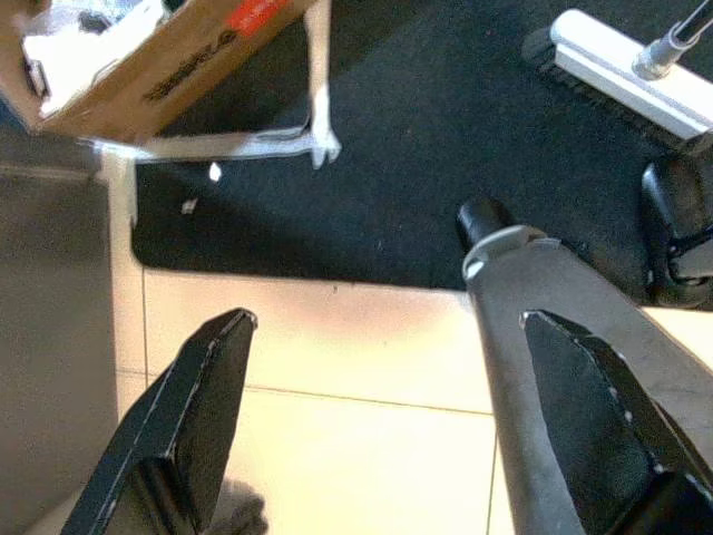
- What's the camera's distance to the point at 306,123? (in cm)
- 63.9 cm.
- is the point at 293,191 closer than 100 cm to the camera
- Yes.
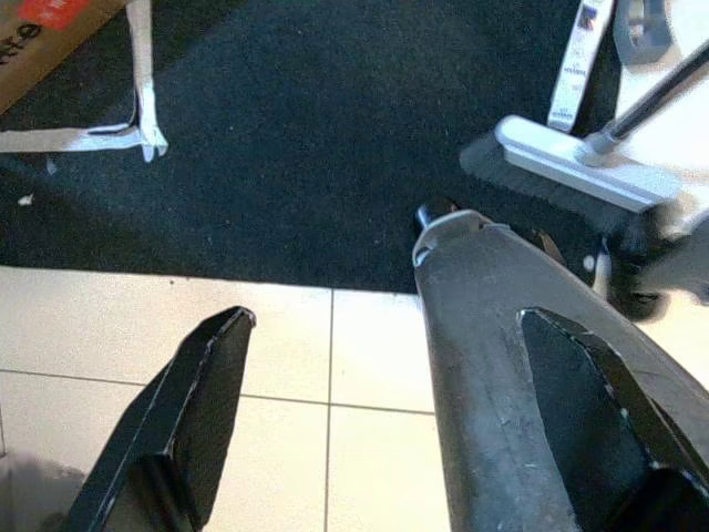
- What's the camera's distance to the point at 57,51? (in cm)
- 60.9 cm.
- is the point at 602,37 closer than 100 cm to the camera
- Yes.
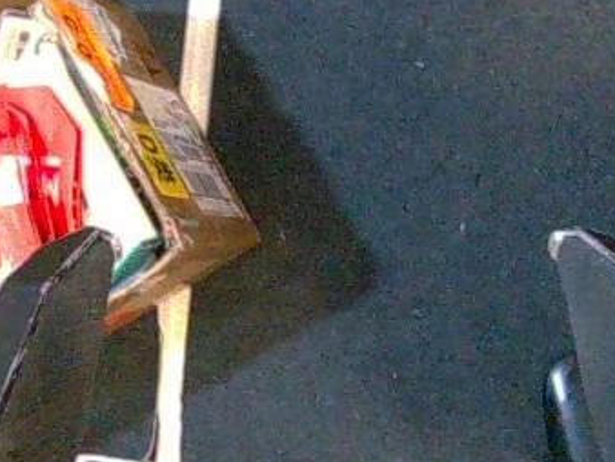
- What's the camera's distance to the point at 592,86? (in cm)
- 64.7 cm.
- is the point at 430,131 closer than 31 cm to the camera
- No.
